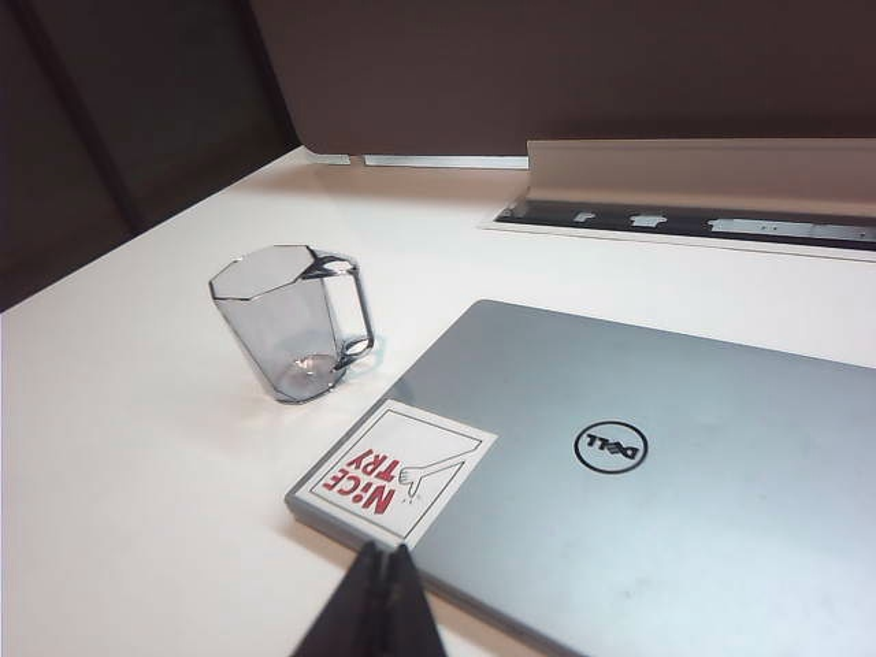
> In a frame centered on the cup with image x pointing right, is the x coordinate of the laptop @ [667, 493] positive or negative?
positive
> Dragging the mouse pointer from the cup to the laptop in this image, which way would it move, left or right?
right
